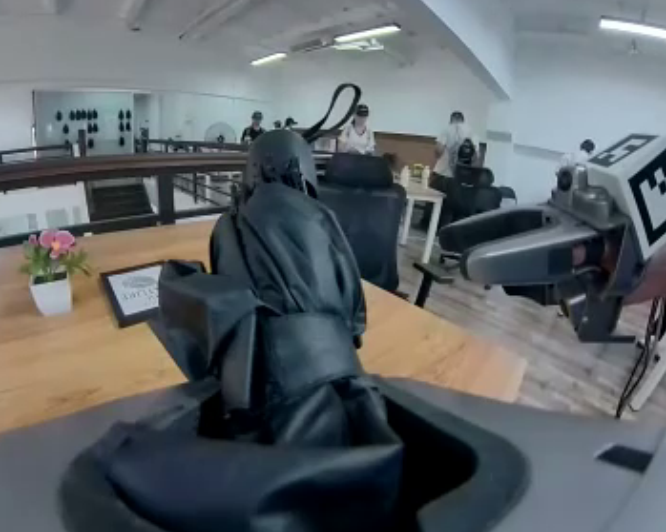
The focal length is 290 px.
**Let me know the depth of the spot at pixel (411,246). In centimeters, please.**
Close to 333.9 centimeters.

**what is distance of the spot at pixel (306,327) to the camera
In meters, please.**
Estimated at 0.102 meters.

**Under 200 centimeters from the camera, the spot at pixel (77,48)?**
No.

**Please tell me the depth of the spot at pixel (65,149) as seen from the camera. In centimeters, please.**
368.6 centimeters, roughly.

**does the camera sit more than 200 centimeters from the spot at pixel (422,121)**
Yes.

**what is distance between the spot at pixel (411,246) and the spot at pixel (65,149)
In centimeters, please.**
~614.0 centimeters

